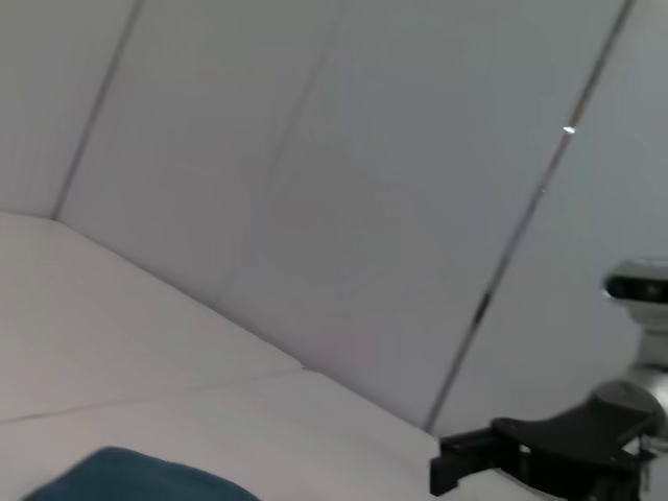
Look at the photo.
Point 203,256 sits 107.6 cm from the camera.
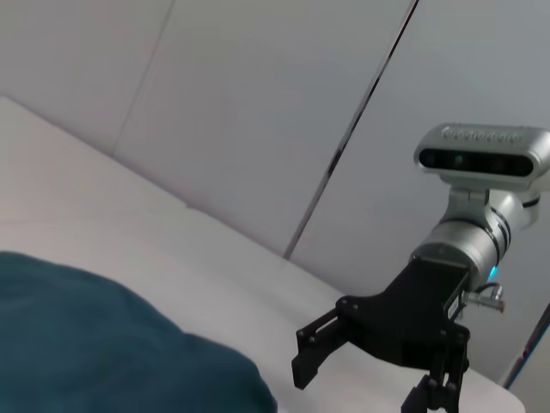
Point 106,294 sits 47.9 cm from the camera.
